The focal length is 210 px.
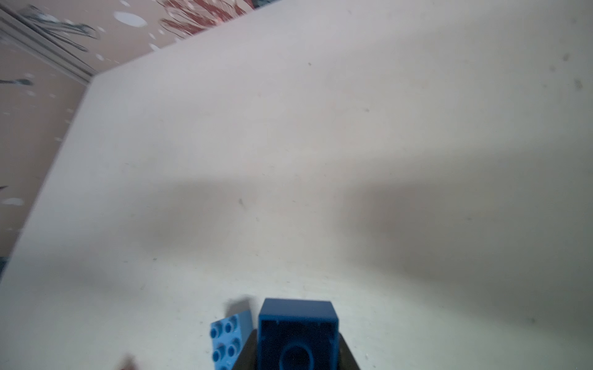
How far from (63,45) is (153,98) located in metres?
0.418

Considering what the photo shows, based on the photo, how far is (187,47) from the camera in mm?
367

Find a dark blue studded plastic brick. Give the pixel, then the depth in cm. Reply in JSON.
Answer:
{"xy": [297, 315], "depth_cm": 7.7}

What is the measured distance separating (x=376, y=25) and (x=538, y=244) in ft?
0.785

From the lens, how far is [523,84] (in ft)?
0.556

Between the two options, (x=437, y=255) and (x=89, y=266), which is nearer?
(x=437, y=255)

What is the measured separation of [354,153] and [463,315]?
0.470 ft

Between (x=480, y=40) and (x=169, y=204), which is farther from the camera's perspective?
(x=169, y=204)

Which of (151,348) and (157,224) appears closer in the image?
(151,348)

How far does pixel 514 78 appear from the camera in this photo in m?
0.173

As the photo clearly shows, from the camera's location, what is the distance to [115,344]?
9.92 inches

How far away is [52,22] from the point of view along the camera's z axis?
19.02 inches

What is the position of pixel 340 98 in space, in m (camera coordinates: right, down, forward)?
(0.048, -0.087, 0.228)

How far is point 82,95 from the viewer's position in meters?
0.476

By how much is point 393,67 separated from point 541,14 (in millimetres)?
119

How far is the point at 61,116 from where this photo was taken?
0.488 metres

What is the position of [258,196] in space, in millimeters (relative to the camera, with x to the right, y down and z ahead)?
(-43, 14, 233)

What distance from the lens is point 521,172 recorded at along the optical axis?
0.156 metres
